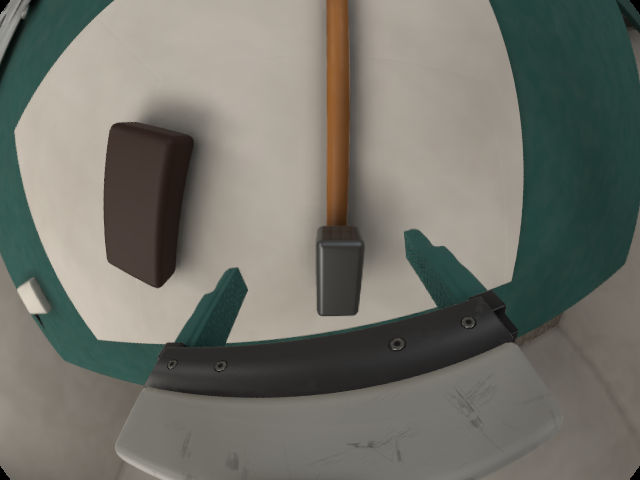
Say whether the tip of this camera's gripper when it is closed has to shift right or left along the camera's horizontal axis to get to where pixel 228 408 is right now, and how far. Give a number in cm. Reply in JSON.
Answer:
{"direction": "left", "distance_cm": 2.3}

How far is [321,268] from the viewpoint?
0.780 feet

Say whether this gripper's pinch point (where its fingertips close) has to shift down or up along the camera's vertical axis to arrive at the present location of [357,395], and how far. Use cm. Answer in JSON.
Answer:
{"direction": "down", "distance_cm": 1.9}

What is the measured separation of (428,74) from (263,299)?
0.40 m

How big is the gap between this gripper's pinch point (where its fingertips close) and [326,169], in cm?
15.9

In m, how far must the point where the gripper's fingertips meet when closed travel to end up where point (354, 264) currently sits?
0.09

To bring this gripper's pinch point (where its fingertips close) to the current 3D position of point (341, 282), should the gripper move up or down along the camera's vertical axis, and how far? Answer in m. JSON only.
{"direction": "down", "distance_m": 0.030}

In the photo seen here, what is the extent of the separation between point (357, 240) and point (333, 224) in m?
0.06

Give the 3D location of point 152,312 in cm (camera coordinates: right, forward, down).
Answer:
(-34.1, 38.1, 14.7)

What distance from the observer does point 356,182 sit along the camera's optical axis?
28.1 cm

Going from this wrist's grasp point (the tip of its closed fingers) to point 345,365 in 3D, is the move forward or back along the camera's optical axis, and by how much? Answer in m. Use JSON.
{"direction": "back", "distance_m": 0.100}

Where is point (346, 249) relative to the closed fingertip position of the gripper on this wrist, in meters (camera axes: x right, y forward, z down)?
(0.025, 0.076, -0.006)

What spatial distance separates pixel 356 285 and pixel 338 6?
31.7cm

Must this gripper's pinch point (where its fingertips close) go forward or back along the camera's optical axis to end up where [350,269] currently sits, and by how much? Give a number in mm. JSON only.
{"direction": "forward", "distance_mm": 86}

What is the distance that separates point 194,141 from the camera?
257 millimetres

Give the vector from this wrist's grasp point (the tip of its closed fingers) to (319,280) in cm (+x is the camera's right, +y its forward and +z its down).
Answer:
(-0.1, 9.3, 2.7)

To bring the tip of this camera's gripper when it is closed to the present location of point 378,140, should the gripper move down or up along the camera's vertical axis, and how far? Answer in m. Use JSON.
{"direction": "up", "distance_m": 0.134}

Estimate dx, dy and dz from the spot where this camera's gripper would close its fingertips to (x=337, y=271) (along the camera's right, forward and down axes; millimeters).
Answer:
(17, 87, 17)

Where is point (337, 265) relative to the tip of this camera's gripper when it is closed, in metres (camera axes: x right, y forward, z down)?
(0.017, 0.084, 0.011)

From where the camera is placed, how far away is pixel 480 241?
0.31 meters
